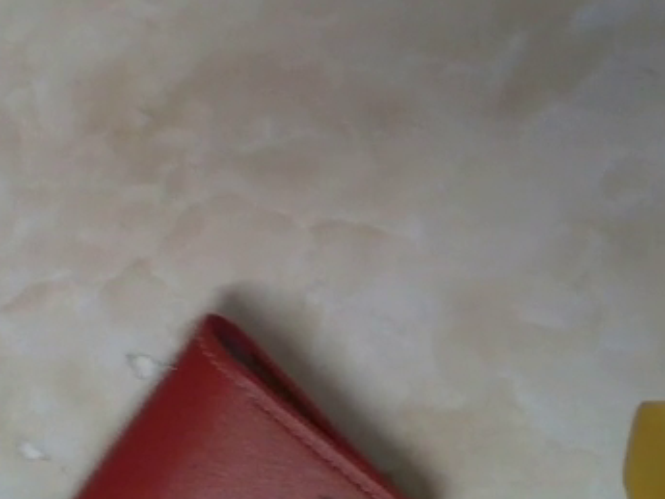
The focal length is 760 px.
Question: If the jaws kept going straight ahead, would they pass within 4 cm of the card holder seen at (228,492)?
Answer: No

Question: Give the along-axis distance from the fingertip plane to the card holder seen at (228,492). I need it in centimetres.
Answer: Roughly 6.4 cm.

